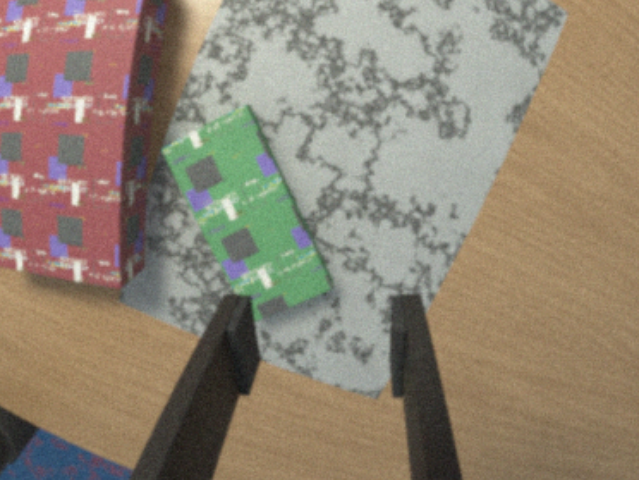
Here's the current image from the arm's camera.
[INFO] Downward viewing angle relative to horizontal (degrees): 74
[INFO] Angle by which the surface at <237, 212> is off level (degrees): 0
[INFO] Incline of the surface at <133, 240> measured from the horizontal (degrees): 90
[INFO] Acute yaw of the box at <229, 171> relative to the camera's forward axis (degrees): 25
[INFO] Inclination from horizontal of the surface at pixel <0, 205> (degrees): 0
